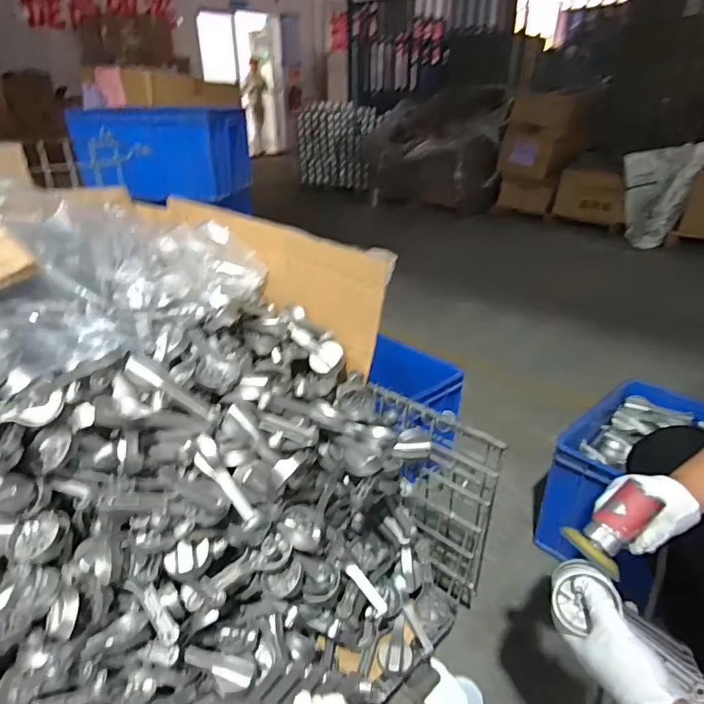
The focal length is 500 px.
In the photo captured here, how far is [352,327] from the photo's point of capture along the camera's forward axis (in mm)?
821

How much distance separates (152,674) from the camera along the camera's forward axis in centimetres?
58.5

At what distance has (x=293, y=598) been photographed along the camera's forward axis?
2.039ft

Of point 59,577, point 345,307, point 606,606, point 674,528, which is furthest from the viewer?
point 345,307

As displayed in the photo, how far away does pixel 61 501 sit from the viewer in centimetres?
63.0

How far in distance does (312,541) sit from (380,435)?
19.6 cm

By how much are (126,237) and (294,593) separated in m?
0.621

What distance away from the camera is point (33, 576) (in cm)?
58.0

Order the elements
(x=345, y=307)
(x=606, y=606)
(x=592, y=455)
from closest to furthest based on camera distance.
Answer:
(x=606, y=606) → (x=345, y=307) → (x=592, y=455)

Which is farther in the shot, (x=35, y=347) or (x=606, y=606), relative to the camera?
(x=35, y=347)

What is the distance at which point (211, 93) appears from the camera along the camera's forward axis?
216.9 centimetres

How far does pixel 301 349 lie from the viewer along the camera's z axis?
812 mm

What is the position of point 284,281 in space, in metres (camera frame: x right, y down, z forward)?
(-0.127, -0.126, 0.919)

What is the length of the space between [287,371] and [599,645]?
19.07 inches

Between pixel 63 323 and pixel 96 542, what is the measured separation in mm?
297

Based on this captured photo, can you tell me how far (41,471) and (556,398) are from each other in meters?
1.600

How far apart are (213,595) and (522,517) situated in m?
0.843

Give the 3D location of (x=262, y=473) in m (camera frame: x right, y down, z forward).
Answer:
(-0.115, 0.156, 0.616)

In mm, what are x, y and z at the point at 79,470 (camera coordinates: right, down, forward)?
(-343, 149, 600)

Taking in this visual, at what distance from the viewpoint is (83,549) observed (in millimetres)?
607

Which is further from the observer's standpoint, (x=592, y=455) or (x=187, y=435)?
(x=592, y=455)

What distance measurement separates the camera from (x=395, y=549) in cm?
80.0

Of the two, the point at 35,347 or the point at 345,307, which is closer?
the point at 35,347
